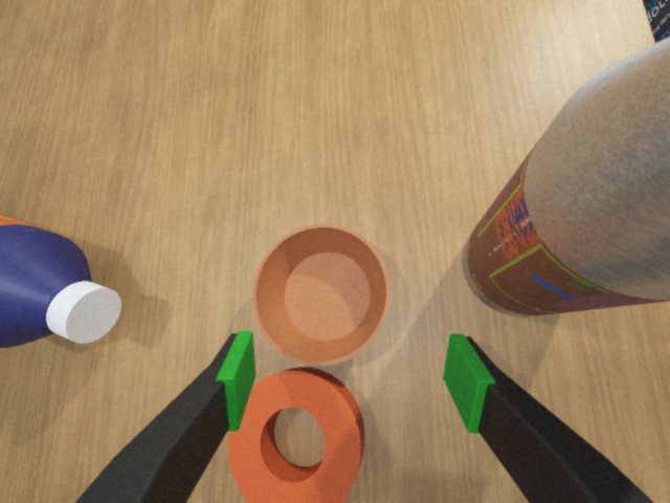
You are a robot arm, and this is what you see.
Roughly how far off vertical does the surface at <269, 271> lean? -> 27 degrees
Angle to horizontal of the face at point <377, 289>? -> 61 degrees
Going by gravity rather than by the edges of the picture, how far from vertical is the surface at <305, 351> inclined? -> 27 degrees
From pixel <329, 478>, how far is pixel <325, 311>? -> 3 inches
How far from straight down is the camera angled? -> 17 degrees
